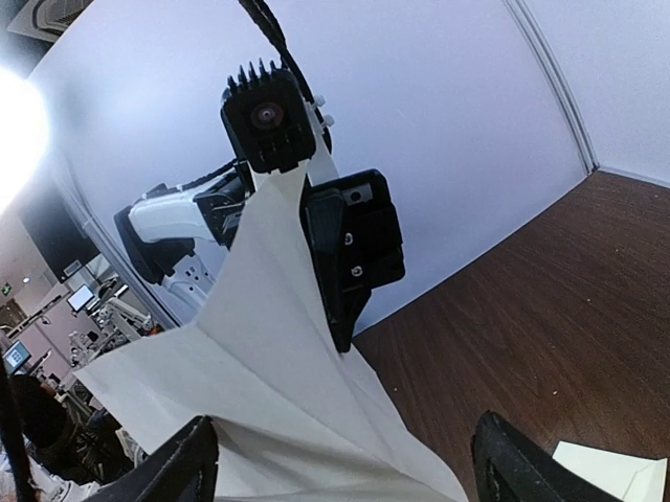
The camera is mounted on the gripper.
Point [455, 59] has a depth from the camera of 60.8 centimeters.
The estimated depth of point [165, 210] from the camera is 37.1 centimeters.
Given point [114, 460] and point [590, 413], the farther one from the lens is point [114, 460].
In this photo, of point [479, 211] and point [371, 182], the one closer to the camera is point [371, 182].
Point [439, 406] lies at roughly 43.6 centimeters from the camera.
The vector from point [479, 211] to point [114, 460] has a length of 321.3 centimeters.
